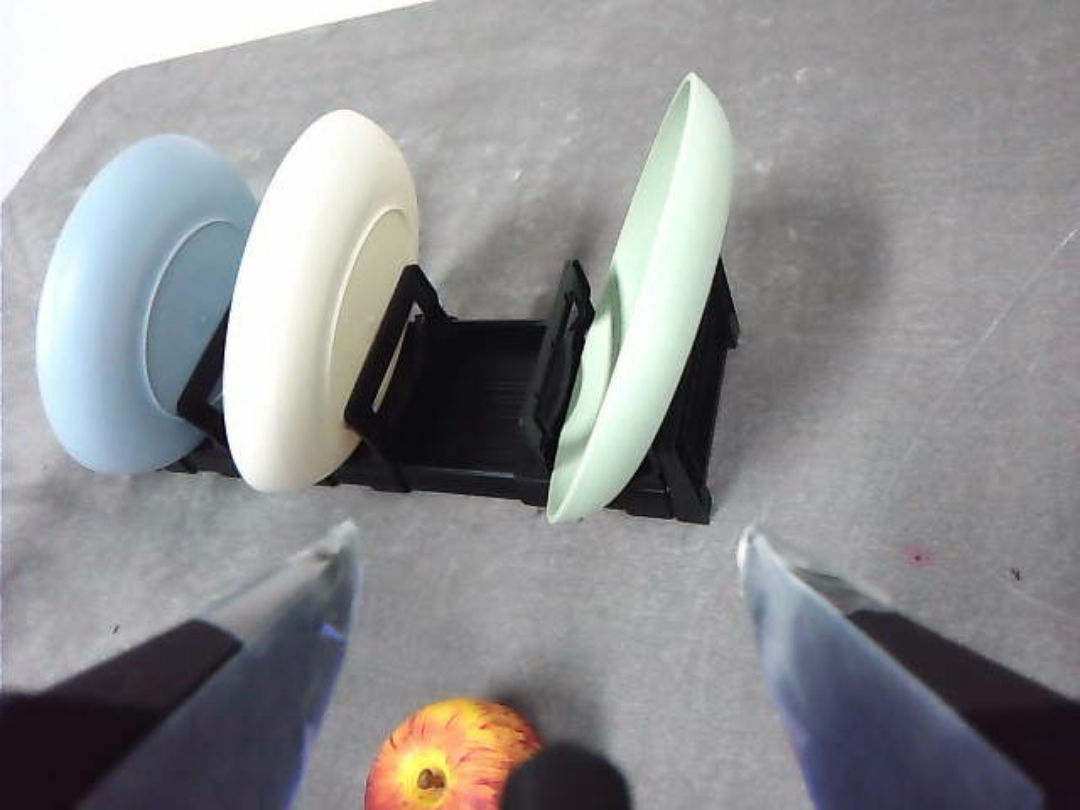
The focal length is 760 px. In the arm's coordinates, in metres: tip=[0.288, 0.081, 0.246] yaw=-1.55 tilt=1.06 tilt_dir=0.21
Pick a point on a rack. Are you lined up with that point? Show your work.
Rack: at (475, 397)
Spot straight below the gripper: (721, 801)
Gap right in the image ≈ -0.118 m
Gap up in the image ≈ 0.223 m
Image right, in the arm's axes = (cos(yaw), sin(yaw)) = (cos(-1.55), sin(-1.55)) = (0.021, -1.000)
Image up, in the arm's axes = (-sin(yaw), cos(yaw)) = (1.000, 0.021)
Move = gap right × image right + gap up × image up = -0.118 × (0.021, -1.000) + 0.223 × (1.000, 0.021) = (0.221, 0.123) m
New position = tip + move = (0.288, 0.081) + (0.221, 0.123) = (0.509, 0.204) m
Length of the move = √(0.221² + 0.123²) = 0.253 m
Lined up (within 0.02 m)? 0.253 ≥ 0.02, so no
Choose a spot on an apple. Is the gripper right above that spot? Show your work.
Apple: at (453, 753)
Spot straight below the gripper: (721, 801)
Gap right in the image ≈ -0.093 m
Gap up in the image ≈ 0.010 m
Image right, in the arm's axes = (cos(yaw), sin(yaw)) = (cos(-1.55), sin(-1.55)) = (0.021, -1.000)
Image up, in the arm's axes = (-sin(yaw), cos(yaw)) = (1.000, 0.021)
Move = gap right × image right + gap up × image up = -0.093 × (0.021, -1.000) + 0.010 × (1.000, 0.021) = (0.008, 0.093) m
New position = tip + move = (0.288, 0.081) + (0.008, 0.093) = (0.296, 0.174) m
Length of the move = √(0.008² + 0.093²) = 0.093 m
Lined up (within 0.02 m)? 0.093 ≥ 0.02, so no
